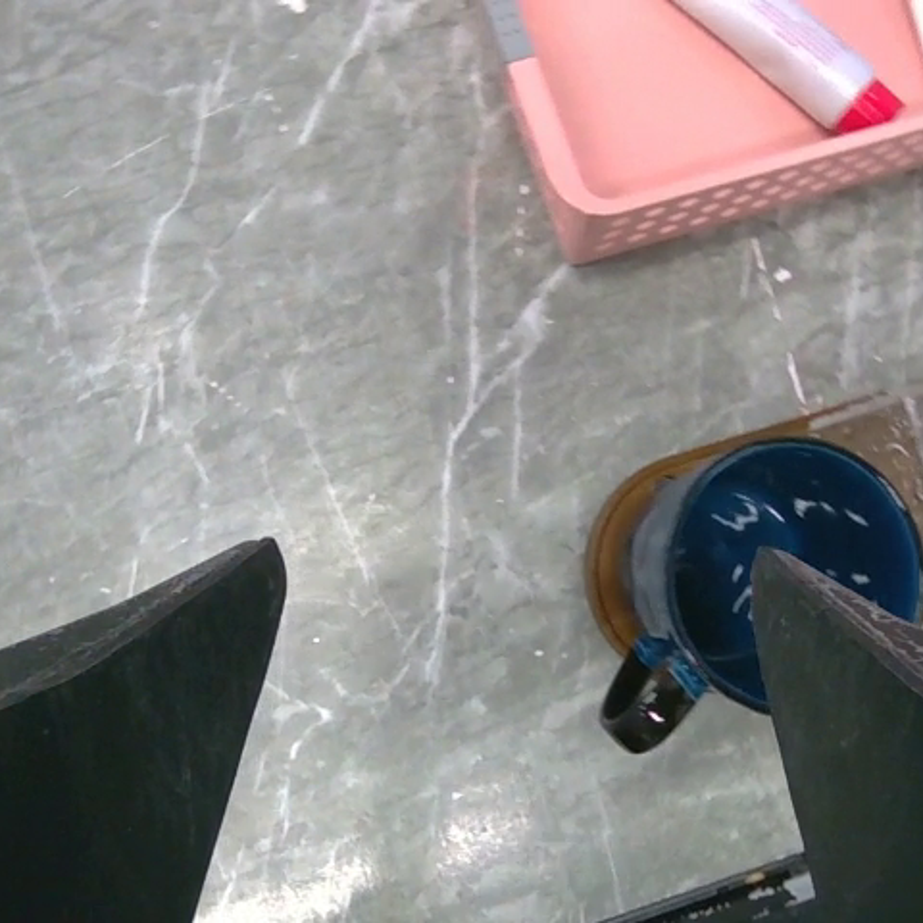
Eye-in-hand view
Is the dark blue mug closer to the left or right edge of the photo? right
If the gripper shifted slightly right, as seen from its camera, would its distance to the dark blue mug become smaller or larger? smaller
